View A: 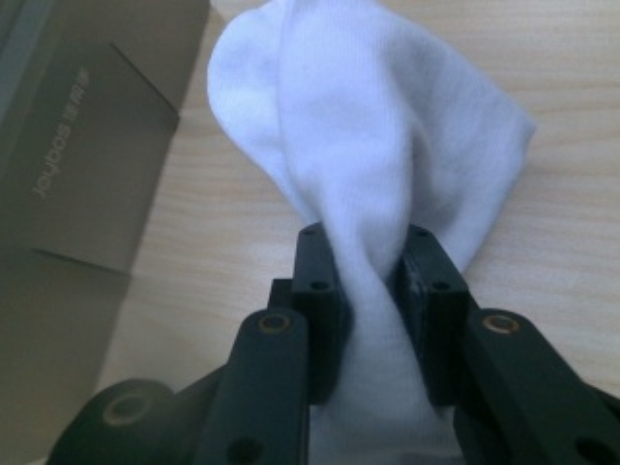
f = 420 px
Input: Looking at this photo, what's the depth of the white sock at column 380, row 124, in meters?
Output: About 0.085 meters
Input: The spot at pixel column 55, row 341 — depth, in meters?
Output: About 0.143 meters
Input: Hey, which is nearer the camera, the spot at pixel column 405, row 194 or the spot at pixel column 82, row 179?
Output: The spot at pixel column 405, row 194
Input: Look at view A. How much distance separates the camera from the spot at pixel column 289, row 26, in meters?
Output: About 0.090 meters
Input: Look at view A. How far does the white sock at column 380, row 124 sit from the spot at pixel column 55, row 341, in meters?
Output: About 0.129 meters
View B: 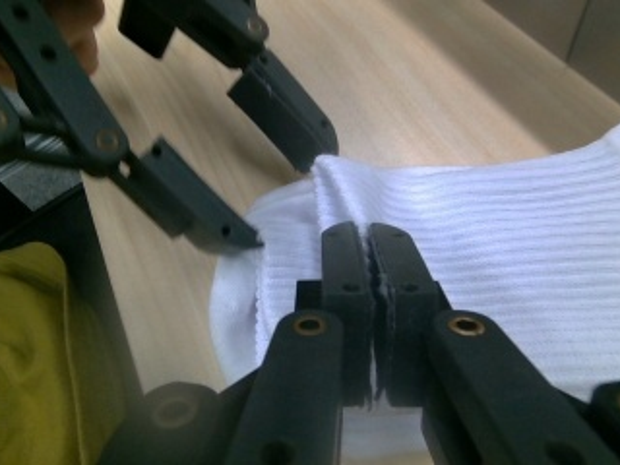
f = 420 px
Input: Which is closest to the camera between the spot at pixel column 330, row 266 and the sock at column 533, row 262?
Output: The spot at pixel column 330, row 266
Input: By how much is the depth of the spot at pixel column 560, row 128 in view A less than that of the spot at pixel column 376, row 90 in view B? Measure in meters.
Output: 0.036 meters
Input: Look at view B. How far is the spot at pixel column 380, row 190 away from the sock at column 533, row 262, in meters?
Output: About 0.052 meters
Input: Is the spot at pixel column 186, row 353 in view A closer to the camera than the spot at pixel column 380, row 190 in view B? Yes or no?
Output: No
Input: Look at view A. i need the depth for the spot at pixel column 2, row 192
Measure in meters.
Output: About 0.116 meters
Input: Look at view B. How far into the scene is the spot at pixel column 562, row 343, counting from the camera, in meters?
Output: About 0.109 meters
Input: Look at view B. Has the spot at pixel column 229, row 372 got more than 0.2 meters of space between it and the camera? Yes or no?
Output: No
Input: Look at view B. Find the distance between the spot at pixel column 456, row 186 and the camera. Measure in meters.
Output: About 0.150 meters
